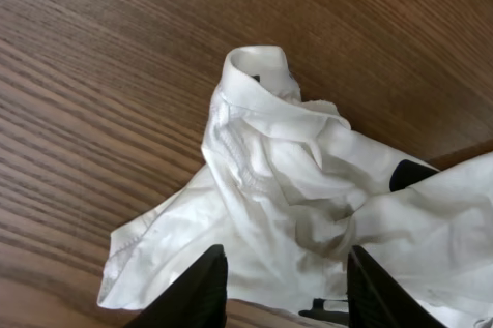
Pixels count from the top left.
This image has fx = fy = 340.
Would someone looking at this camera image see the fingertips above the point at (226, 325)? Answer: Yes.
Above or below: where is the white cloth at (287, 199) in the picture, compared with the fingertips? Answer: The white cloth at (287, 199) appears above the fingertips in the picture.
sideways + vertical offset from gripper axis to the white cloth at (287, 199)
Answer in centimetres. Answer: Move 0.1 centimetres to the left and 4.7 centimetres down.
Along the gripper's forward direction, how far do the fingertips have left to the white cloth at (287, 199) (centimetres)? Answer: 9.6 centimetres ahead.
